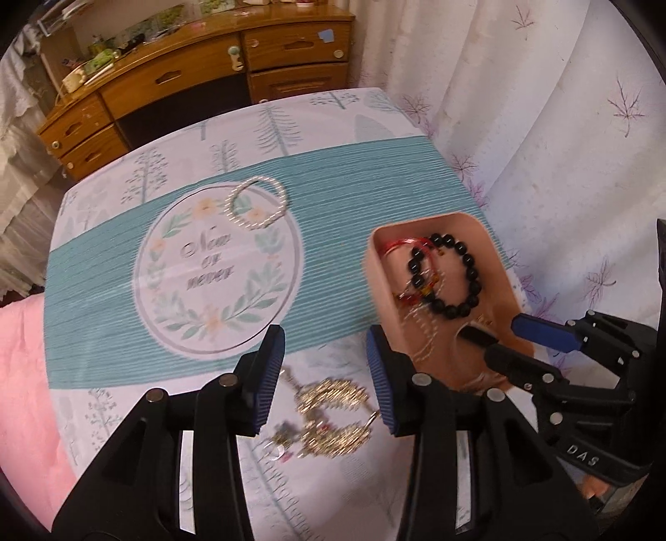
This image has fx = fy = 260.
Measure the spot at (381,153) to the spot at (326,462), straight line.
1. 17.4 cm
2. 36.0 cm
2
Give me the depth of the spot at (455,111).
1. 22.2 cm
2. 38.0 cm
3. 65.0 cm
2
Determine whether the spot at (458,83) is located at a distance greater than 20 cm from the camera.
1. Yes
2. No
1
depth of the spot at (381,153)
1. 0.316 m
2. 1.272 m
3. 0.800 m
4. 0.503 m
1
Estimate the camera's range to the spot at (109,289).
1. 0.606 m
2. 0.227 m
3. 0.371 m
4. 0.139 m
2
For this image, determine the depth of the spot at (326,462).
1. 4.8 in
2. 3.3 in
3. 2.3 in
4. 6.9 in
4
